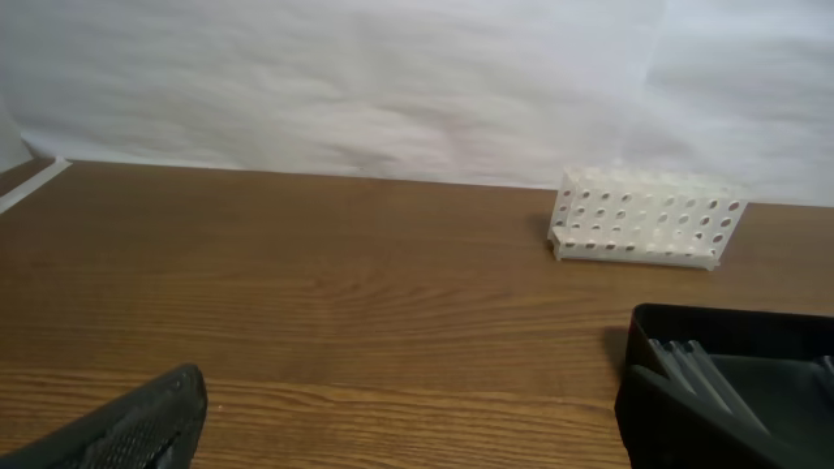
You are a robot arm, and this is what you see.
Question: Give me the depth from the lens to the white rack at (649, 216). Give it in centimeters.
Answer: 43.8 cm

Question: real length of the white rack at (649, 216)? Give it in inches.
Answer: 7.2 in

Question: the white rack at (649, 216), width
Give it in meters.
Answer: 0.098 m

